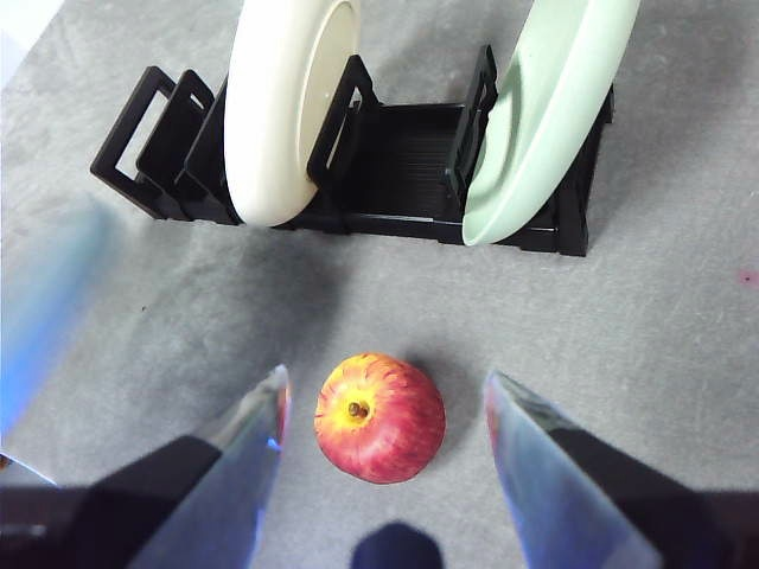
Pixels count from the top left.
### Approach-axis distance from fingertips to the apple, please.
Approx. 11.7cm.

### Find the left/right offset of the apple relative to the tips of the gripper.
0.4cm to the left.

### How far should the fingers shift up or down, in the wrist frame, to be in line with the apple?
9.1cm down.

